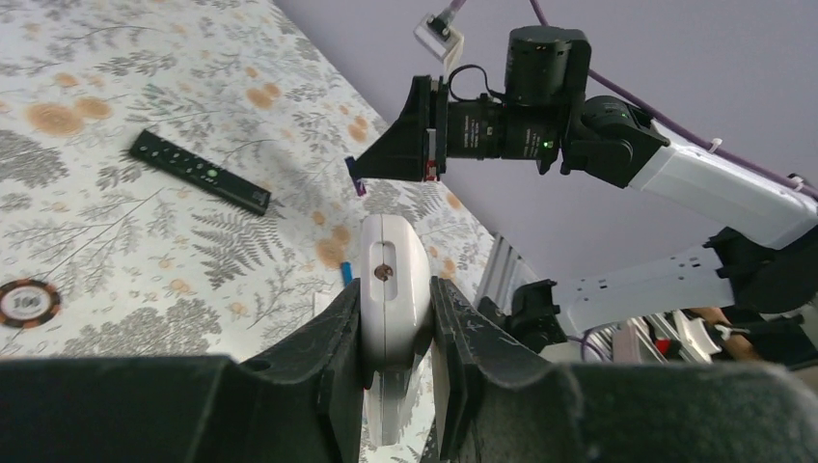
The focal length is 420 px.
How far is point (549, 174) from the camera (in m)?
0.81
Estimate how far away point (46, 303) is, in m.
0.32
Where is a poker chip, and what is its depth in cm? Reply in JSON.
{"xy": [29, 296], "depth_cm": 31.4}
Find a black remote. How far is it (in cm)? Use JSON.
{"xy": [154, 149], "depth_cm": 44.1}
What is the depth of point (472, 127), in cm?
39.7
